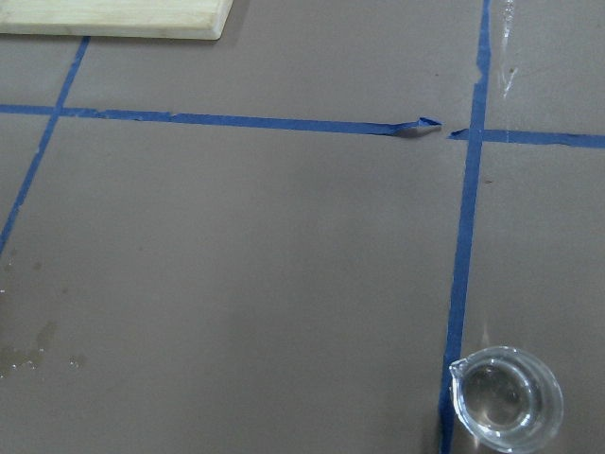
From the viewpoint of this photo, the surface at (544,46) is 34 cm away.
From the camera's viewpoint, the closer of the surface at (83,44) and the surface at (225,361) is the surface at (225,361).
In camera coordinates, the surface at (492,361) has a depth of 27 cm.
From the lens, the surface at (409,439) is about 27 cm away.
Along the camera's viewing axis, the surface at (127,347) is 34 cm out.
